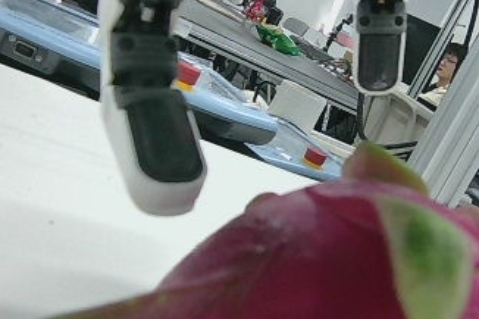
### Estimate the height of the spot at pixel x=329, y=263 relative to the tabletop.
10.2 centimetres.

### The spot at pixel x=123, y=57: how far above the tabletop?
10.8 centimetres.

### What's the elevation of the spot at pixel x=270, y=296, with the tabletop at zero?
9.4 centimetres.

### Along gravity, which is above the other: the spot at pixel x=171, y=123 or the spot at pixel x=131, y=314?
The spot at pixel x=171, y=123.

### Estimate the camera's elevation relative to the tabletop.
13.9 centimetres.

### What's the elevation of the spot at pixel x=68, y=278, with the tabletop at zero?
0.0 centimetres.

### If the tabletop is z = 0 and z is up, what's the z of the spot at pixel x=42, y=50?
0.0 centimetres.

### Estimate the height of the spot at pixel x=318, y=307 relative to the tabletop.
9.7 centimetres.

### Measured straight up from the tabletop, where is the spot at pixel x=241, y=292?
9.2 centimetres.

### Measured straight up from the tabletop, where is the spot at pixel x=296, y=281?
9.8 centimetres.

